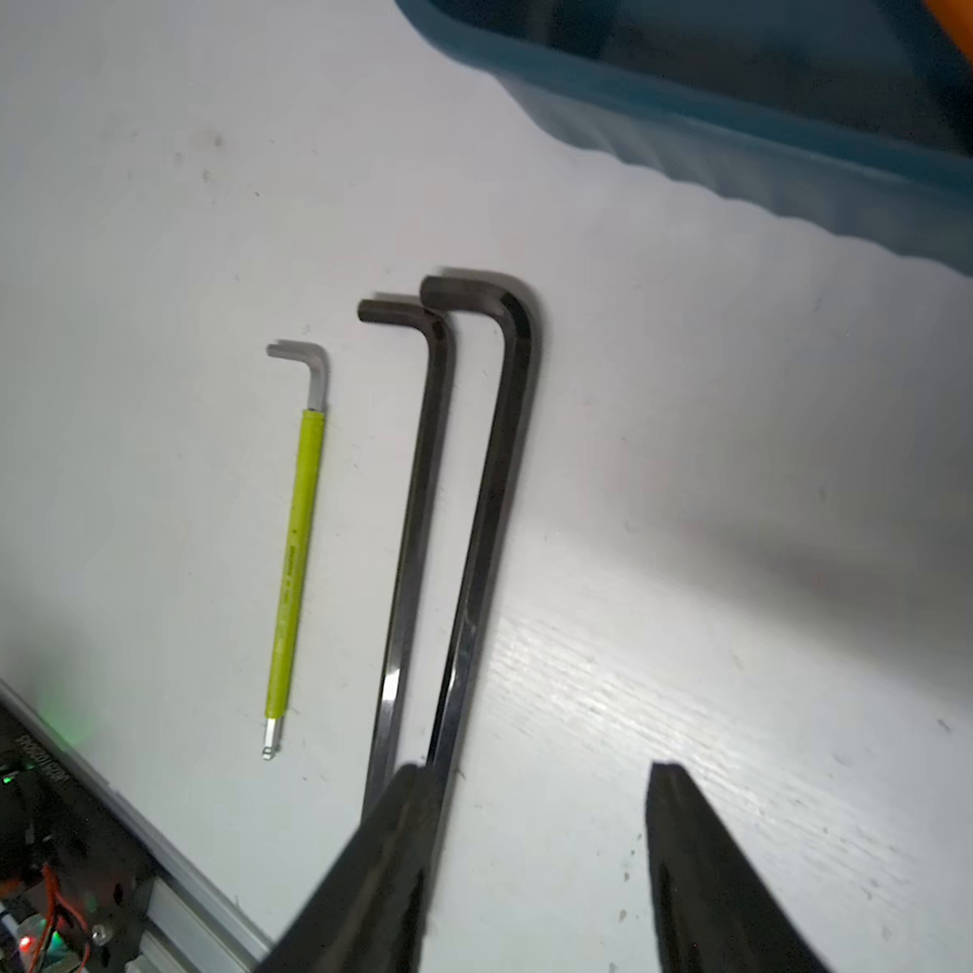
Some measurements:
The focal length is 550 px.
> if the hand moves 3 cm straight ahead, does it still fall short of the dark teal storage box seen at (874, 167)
Yes.
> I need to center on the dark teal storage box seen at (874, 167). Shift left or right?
Right.
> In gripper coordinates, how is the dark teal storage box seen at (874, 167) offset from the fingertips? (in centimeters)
The fingertips will meet the dark teal storage box seen at (874, 167) after a gripper-frame move of 6.0 cm to the right, 9.2 cm up and 4.6 cm forward.
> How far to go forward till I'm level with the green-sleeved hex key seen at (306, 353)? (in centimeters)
15.9 cm forward.
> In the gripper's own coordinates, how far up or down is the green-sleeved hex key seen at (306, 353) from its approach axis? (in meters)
The TCP, moving up or down in the gripper's own frame to center on the green-sleeved hex key seen at (306, 353), needs to go 0.033 m up.
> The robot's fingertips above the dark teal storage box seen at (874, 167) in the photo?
No.
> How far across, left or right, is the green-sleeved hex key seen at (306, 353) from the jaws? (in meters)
0.091 m to the left to line up with the green-sleeved hex key seen at (306, 353).
